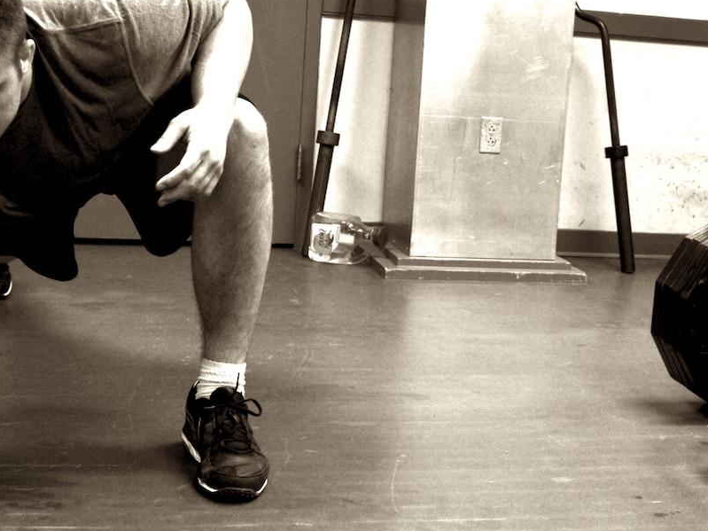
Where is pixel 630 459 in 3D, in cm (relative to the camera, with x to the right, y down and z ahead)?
(47, 33, 209)

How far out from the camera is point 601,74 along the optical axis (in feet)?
14.1

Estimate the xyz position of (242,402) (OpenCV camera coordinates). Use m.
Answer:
(-0.17, 0.21, 1.97)

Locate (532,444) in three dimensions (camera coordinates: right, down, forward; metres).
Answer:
(0.31, 0.31, 2.15)

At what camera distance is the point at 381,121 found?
4223mm

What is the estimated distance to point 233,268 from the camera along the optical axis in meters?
1.98

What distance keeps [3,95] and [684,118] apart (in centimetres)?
331

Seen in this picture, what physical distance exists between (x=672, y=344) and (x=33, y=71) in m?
1.22

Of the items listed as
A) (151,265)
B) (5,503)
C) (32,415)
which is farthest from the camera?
(151,265)

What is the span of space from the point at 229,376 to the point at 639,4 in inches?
110

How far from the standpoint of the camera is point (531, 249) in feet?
13.0

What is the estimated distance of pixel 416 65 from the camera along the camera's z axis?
152 inches

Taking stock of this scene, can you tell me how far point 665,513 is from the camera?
6.04 ft

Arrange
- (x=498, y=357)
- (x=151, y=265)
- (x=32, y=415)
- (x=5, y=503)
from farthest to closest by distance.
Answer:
(x=151, y=265), (x=498, y=357), (x=32, y=415), (x=5, y=503)

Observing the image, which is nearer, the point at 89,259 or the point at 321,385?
the point at 321,385

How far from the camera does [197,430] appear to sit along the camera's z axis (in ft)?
6.40

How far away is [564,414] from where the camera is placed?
235cm

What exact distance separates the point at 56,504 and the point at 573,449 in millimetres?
873

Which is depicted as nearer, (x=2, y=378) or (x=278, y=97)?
(x=2, y=378)

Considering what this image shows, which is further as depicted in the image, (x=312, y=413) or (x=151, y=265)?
(x=151, y=265)

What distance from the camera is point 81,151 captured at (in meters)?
1.79

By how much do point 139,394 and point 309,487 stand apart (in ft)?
1.87

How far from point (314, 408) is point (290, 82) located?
1988 mm
